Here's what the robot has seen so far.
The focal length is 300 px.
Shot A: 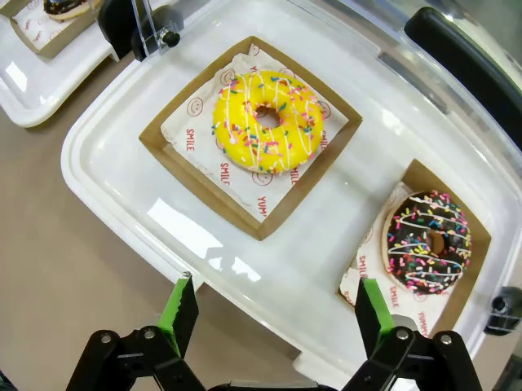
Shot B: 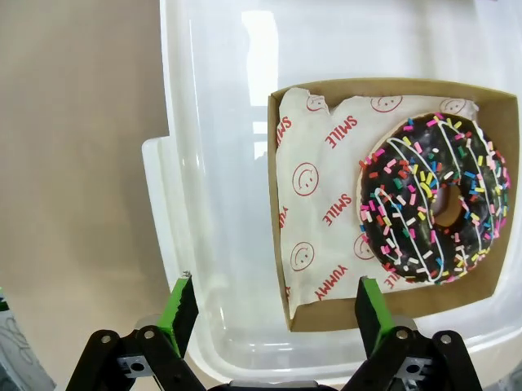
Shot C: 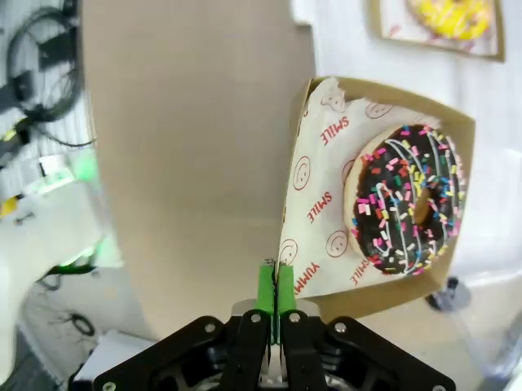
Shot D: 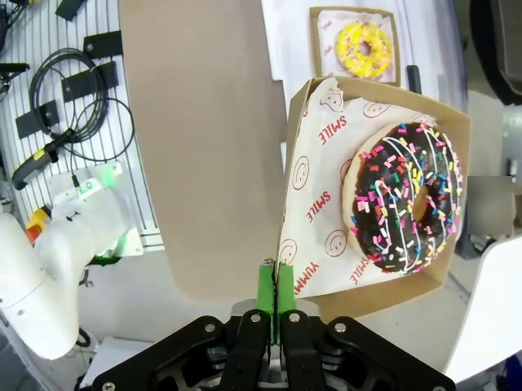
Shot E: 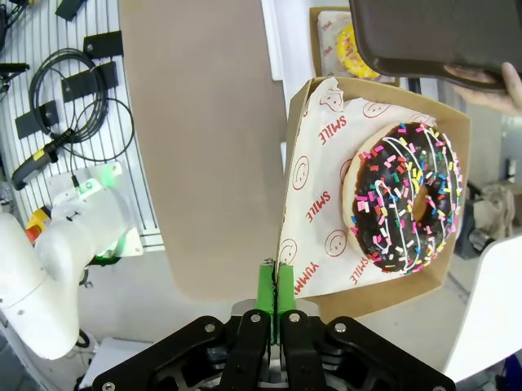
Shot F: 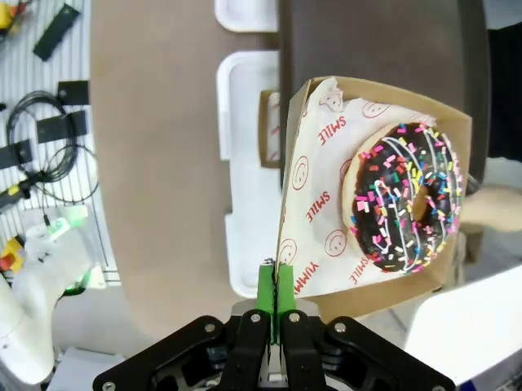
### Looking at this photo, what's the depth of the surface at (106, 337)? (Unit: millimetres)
1619 millimetres

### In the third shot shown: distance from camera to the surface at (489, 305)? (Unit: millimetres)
320 millimetres

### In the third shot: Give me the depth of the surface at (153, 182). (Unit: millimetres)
314 millimetres

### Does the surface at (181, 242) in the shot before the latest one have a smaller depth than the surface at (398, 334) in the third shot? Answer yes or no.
no

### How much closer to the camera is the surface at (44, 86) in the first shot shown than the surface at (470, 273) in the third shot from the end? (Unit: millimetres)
1221 millimetres

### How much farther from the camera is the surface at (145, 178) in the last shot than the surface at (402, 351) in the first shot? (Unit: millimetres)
433 millimetres

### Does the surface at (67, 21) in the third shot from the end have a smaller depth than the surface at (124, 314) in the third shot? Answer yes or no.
yes

